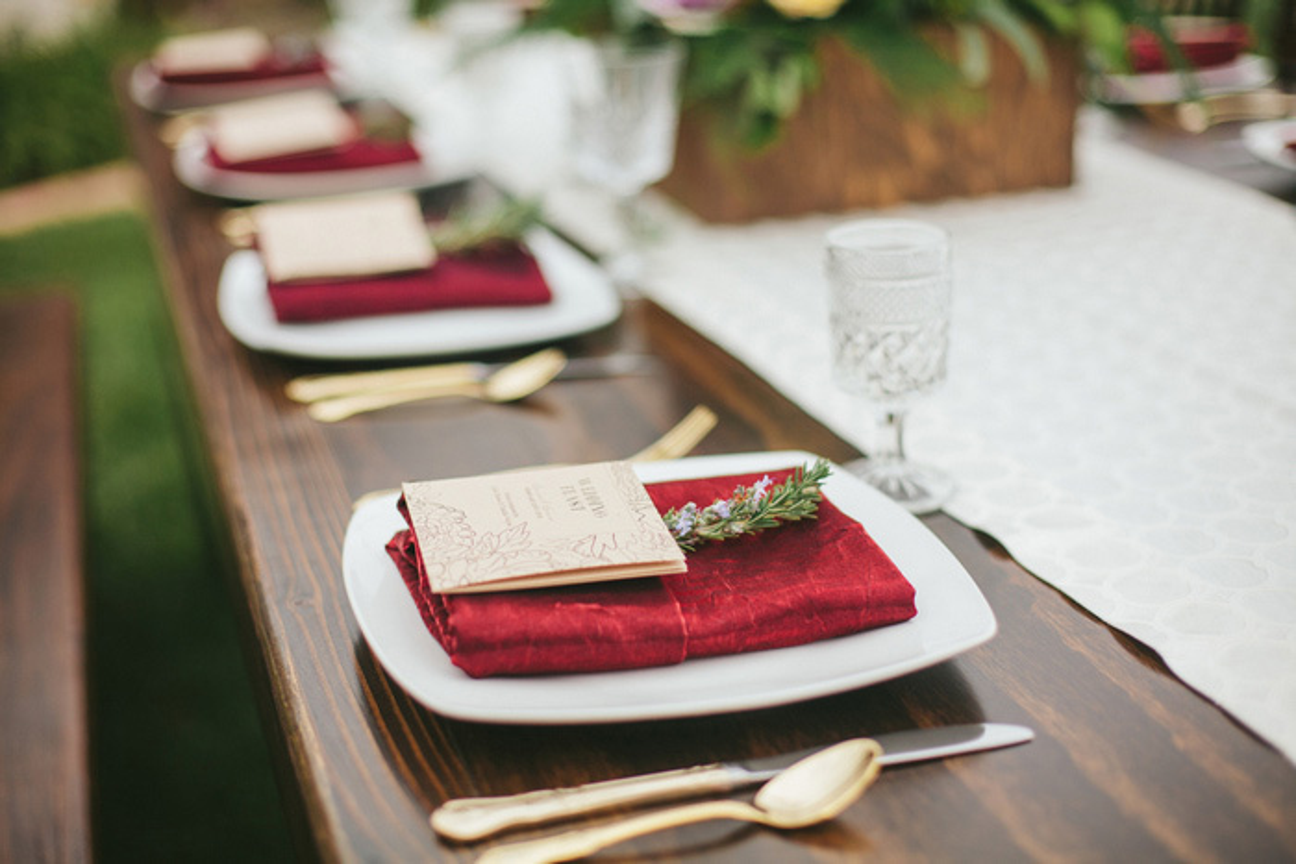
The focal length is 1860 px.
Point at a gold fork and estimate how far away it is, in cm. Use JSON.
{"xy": [648, 454], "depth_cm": 93.5}
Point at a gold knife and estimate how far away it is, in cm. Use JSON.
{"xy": [698, 779], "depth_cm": 68.2}
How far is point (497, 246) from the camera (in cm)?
115.2
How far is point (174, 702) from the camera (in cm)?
170.4
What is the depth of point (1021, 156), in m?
1.425
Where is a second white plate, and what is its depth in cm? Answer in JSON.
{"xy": [687, 679], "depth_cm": 71.7}
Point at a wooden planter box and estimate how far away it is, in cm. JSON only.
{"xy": [884, 145], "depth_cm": 138.7}
